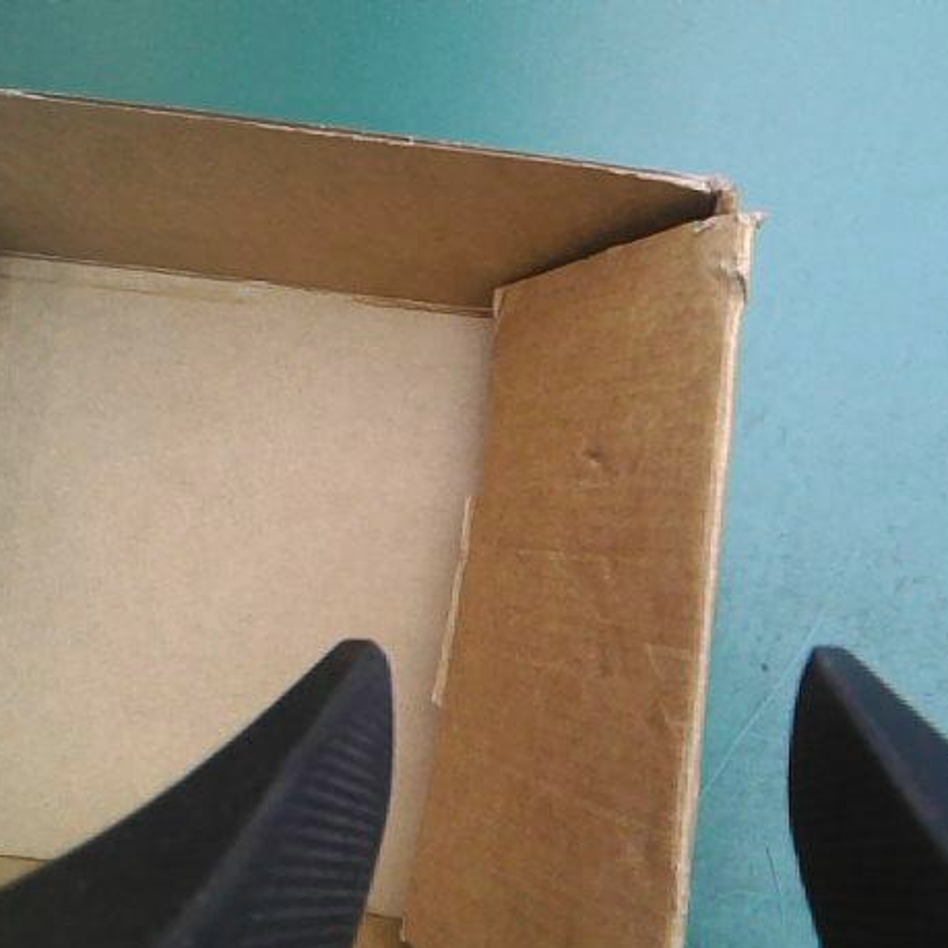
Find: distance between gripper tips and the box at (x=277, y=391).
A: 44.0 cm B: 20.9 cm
B
